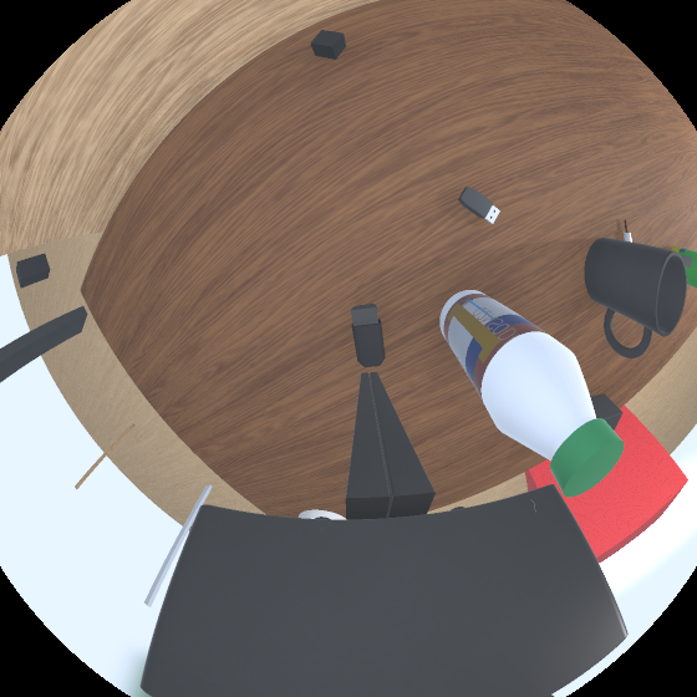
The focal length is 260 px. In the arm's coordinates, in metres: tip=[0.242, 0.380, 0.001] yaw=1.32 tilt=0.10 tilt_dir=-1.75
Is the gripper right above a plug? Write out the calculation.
Plug: at (367, 335)
Going straight down, the gripper lands at: (371, 333)
Gap right in the image ≈ -0.004 m
Gap up in the image ≈ -0.002 m
Image right, in the arm's axes = (cos(yaw), sin(yaw)) = (cos(1.32), sin(1.32)) = (0.248, 0.969)
Image up, in the arm's axes = (-sin(yaw), cos(yaw)) = (-0.969, 0.248)
Move = gap right * image right + gap up * image up = -0.004 * (0.248, 0.969) + (-0.002) * (-0.969, 0.248) = (0.001, -0.004) m
Target = tip + move = (0.242, 0.380) + (0.001, -0.004) = (0.243, 0.376) m
Distance to move = sqrt(0.001^2 + (-0.004)^2) = 0.004 m
Lined up (within 0.02 m)? 0.004 < 0.02, so yes
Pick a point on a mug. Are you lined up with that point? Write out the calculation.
Mug: at (619, 291)
Going straight down, the gripper lands at: (371, 333)
Gap right in the image ≈ 0.220 m
Gap up in the image ≈ 0.063 m
Image right, in the arm's axes = (cos(yaw), sin(yaw)) = (cos(1.32), sin(1.32)) = (0.248, 0.969)
Image up, in the arm's axes = (-sin(yaw), cos(yaw)) = (-0.969, 0.248)
Move = gap right * image right + gap up * image up = 0.220 * (0.248, 0.969) + 0.063 * (-0.969, 0.248) = (-0.006, 0.229) m
Target = tip + move = (0.242, 0.380) + (-0.006, 0.229) = (0.236, 0.609) m
Distance to move = sqrt((-0.006)^2 + 0.229^2) = 0.229 m
Lined up (within 0.02 m)? 0.229 >= 0.02, so no
